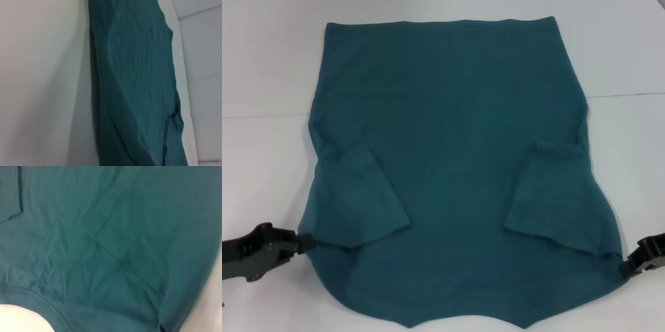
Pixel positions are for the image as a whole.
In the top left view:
Question: Say whether the surface at (6,136) sits closer to the lens than the surface at (145,64) does.
Answer: yep

Question: Let me know whether the blue shirt near (138,86) is farther from the camera than 900 mm.
Answer: nope

Question: In this picture, how far from the camera is the surface at (113,54) in millimeters?
Answer: ~331 mm

Question: I want the one farther from the camera, the surface at (73,126) or the surface at (192,32).
Answer: the surface at (192,32)

Question: What is the depth value of the surface at (144,67) in millimeters?
Answer: ~468 mm

Question: I need to know if the surface at (162,69) is closer than 300 mm to the camera.
Answer: nope

Question: What is the distance between the surface at (73,126) and the blue shirt near (138,86), measured point to point in millimeters?
Answer: ~214 mm

